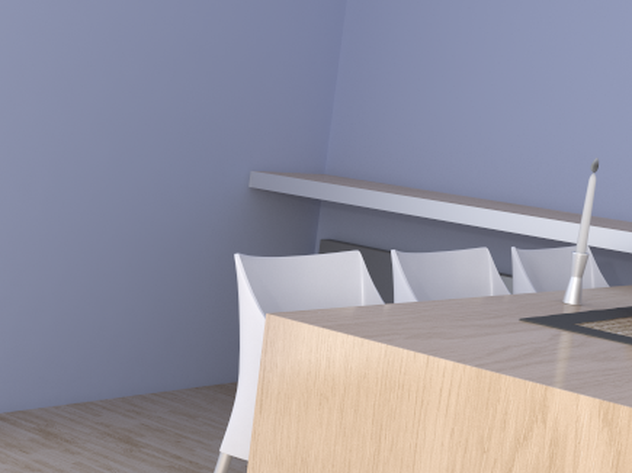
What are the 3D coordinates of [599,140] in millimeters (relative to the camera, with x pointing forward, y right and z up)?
(4599, 967, 326)

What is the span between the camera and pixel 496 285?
3500 millimetres

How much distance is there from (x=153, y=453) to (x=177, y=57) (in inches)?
56.8

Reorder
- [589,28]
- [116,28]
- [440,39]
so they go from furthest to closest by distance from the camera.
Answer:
[440,39] → [589,28] → [116,28]

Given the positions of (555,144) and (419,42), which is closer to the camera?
(555,144)

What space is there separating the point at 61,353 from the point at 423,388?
2352 mm

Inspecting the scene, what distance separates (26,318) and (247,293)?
1.71 m

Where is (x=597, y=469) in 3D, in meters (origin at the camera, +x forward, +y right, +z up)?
(2.04, 0.44, -0.37)

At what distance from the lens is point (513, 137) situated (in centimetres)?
480

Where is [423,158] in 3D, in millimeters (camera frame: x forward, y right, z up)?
(5037, 406, 293)

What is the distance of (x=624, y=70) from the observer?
4.55 m

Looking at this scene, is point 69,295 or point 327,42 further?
point 327,42

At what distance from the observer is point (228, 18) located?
474cm

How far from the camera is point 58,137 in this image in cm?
419

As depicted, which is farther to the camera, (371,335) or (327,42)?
(327,42)

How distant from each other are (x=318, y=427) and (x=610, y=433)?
0.57m

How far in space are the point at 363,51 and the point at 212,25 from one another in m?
0.77

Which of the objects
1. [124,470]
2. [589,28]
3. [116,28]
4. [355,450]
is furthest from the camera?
[589,28]

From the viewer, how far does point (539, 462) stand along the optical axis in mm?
2106

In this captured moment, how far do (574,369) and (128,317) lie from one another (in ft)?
8.36

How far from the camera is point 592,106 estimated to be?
15.1ft

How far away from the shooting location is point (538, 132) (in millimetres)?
4742

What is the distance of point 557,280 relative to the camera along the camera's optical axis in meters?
3.91
